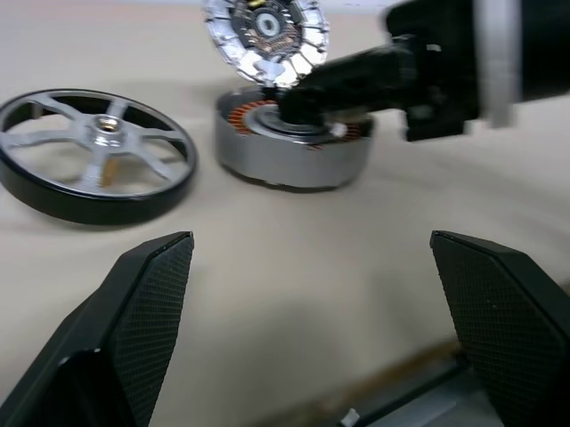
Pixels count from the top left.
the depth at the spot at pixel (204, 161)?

From the lens, the spot at pixel (204, 161) is about 205 millimetres away.

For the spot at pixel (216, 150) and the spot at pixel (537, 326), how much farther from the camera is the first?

The camera's distance to the spot at pixel (216, 150) is greater than its distance to the spot at pixel (537, 326) by 136 millimetres.

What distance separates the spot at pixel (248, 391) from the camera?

The spot at pixel (248, 391) sits 103 millimetres from the camera.

